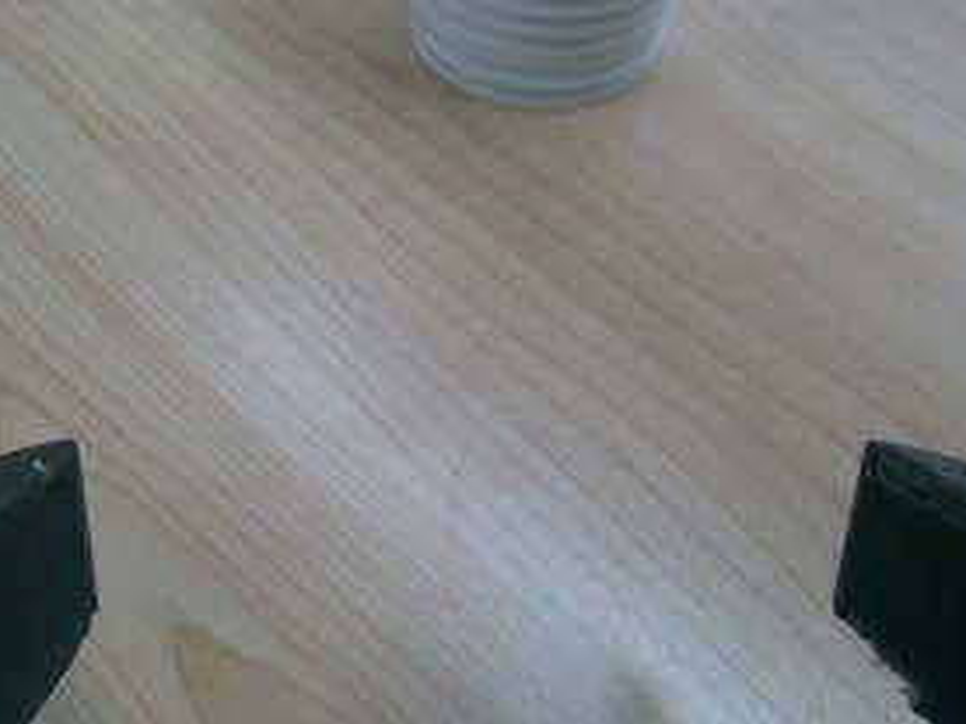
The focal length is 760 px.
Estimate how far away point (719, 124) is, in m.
0.20
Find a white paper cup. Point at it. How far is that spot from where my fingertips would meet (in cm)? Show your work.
Where the fingertips would meet: at (454, 463), depth ≈ 11.2 cm
White paper cup: at (537, 54), depth ≈ 19.0 cm
Forward = object depth - fingertip depth = 19.0 - 11.2 = 7.8 cm
Right of the fingertips ≈ 2.7 cm
Down from the fingertips ≈ -9.8 cm
Distance = sqrt(forward^2 + right^2 + down^2) = sqrt(7.8^2 + 2.7^2 + (-9.8)^2) = 12.8 cm
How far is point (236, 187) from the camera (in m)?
0.19
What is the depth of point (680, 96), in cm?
20.7
